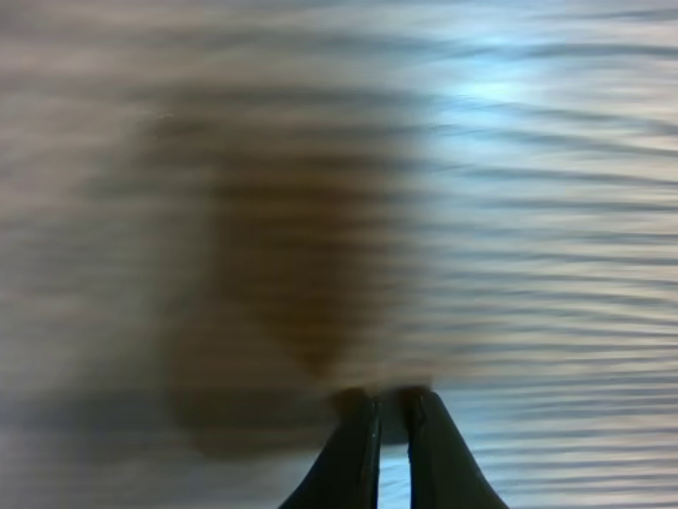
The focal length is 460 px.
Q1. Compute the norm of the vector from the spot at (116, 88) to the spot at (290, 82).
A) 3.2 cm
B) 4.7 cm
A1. A

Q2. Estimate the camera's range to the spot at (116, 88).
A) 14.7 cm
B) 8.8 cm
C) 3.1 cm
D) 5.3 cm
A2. B

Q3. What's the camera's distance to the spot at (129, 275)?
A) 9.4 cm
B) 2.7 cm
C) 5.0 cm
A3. A

